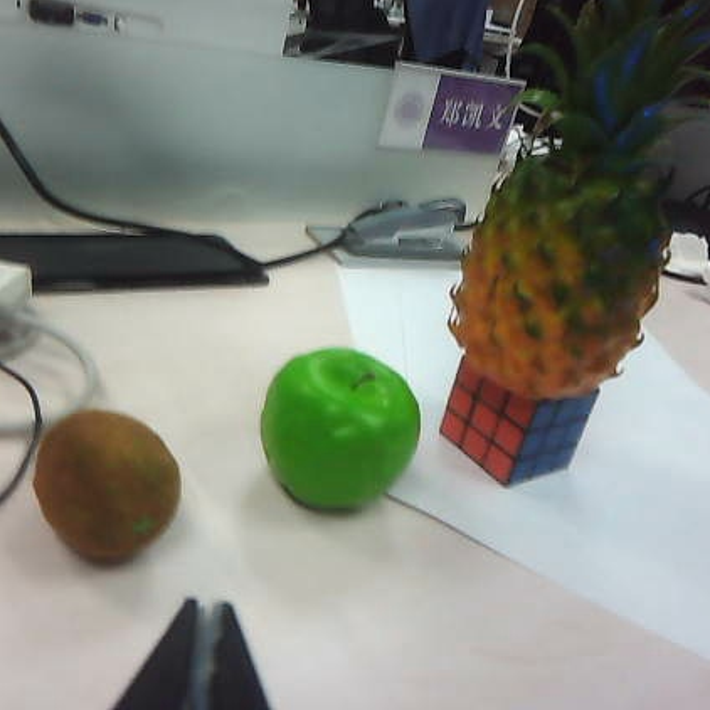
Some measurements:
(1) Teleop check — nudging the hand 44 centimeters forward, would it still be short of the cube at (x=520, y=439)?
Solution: no
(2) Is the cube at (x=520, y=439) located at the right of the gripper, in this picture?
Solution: yes
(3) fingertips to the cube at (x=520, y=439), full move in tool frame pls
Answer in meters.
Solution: 0.139 meters right, then 0.190 meters down, then 0.272 meters forward
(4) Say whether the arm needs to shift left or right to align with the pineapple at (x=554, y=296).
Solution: right
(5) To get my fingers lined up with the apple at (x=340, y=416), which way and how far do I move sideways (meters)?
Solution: 0.035 meters right
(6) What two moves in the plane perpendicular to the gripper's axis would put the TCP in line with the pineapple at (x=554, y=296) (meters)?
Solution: 0.141 meters right, then 0.098 meters down
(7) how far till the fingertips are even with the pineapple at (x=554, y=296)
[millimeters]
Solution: about 268 millimeters
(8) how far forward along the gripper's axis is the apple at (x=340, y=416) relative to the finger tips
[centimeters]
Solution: about 22.3 centimeters
